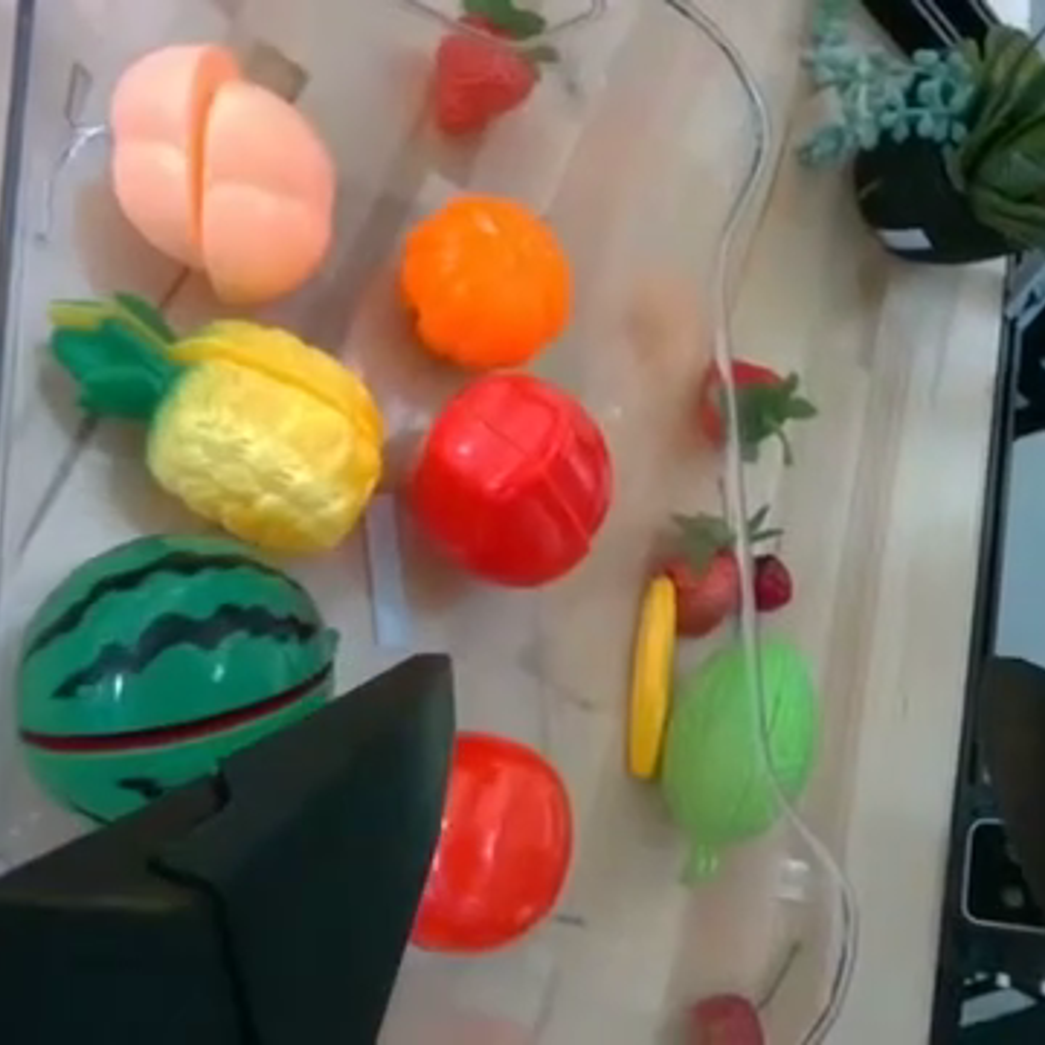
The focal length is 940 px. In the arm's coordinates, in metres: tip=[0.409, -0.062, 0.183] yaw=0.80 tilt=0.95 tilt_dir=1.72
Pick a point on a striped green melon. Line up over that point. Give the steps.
Striped green melon: pixel (178, 654)
Going straight down, the gripper lands at: (234, 794)
Offset right in the picture ≈ -0.032 m
Offset up in the picture ≈ 0.020 m
Picture right, in the arm's axes = (cos(yaw), sin(yaw)) = (cos(0.80), sin(0.80)) = (0.697, 0.717)
Picture up, in the arm's axes = (-sin(yaw), cos(yaw)) = (-0.717, 0.697)
Move = offset right * picture right + offset up * picture up = -0.032 * (0.697, 0.717) + 0.020 * (-0.717, 0.697) = (-0.037, -0.009) m
Goal = tip + move = (0.409, -0.062) + (-0.037, -0.009) = (0.372, -0.071) m
Distance to move = sqrt((-0.037)^2 + (-0.009)^2) = 0.038 m
Lined up already (within 0.02 m)? 0.038 >= 0.02, so no
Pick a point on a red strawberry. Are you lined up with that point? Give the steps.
Red strawberry: pixel (773, 582)
Going straight down, the gripper lands at: (234, 794)
Offset right in the picture ≈ 0.173 m
Offset up in the picture ≈ 0.082 m
Picture right, in the arm's axes = (cos(yaw), sin(yaw)) = (cos(0.80), sin(0.80)) = (0.697, 0.717)
Picture up, in the arm's axes = (-sin(yaw), cos(yaw)) = (-0.717, 0.697)
Move = offset right * picture right + offset up * picture up = 0.173 * (0.697, 0.717) + 0.082 * (-0.717, 0.697) = (0.062, 0.181) m
Goal = tip + move = (0.409, -0.062) + (0.062, 0.181) = (0.471, 0.119) m
Distance to move = sqrt(0.062^2 + 0.181^2) = 0.191 m
Lined up (within 0.02 m)? 0.191 >= 0.02, so no
